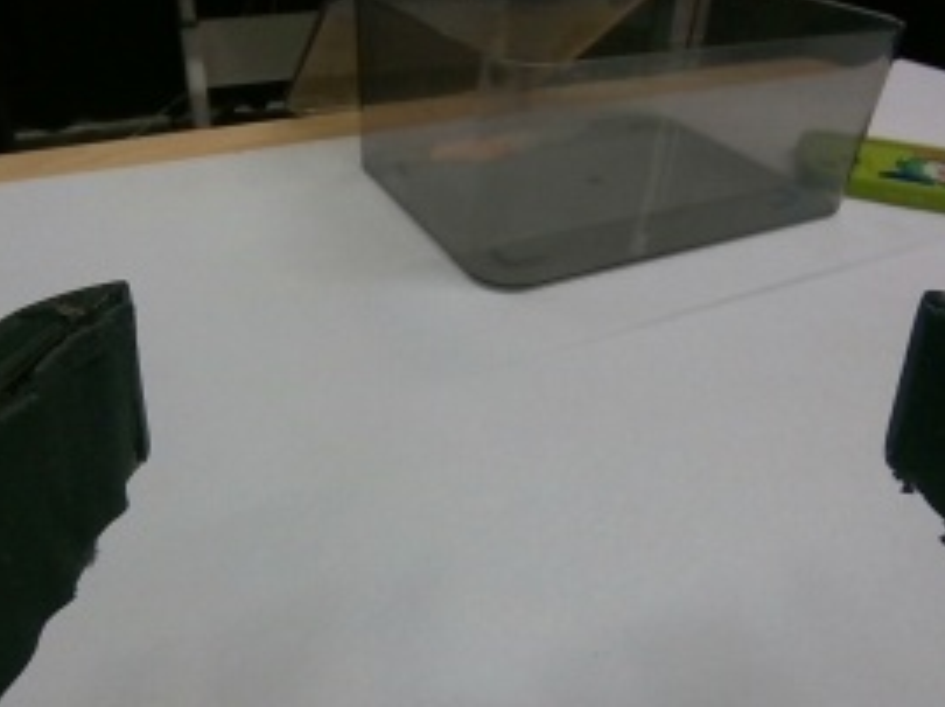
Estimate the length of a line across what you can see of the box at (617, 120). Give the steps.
Physical size ≈ 25.4 cm
Endpoints: (363, 132), (870, 110)
Size in pixels = √((870 − 363)² + (132 − 110)²) = 507 px
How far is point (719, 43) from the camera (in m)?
0.465
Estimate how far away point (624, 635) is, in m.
0.193
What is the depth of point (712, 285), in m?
0.341
